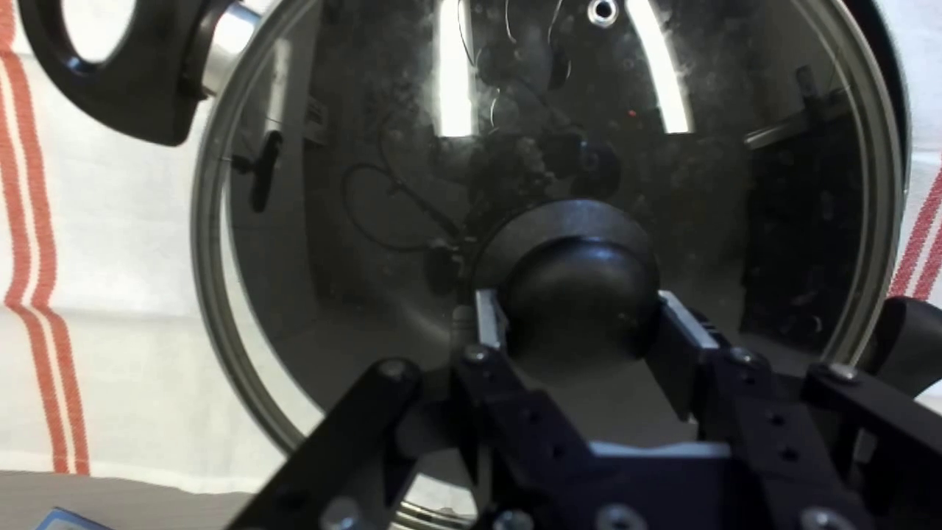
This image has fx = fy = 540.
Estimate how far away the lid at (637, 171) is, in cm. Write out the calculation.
True size: about 25.6 cm
Endpoints: (195, 236), (898, 133)
Size in pixels = sqrt((898 - 195)^2 + (236 - 133)^2) = 711 px
Distance = focal length * true size / size in pixels = 540 * 25.6 / 711 = 19.4 cm
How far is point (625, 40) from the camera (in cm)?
18.3
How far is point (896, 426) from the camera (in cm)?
10.1
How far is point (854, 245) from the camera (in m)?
0.20
